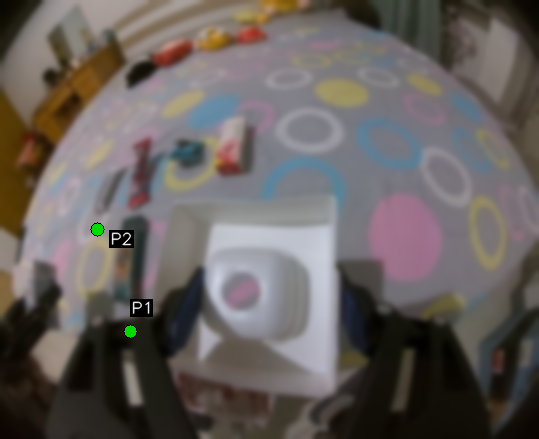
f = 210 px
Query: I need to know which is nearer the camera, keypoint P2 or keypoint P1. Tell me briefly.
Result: keypoint P1
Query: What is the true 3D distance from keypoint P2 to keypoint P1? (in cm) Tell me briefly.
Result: ~32.5 cm
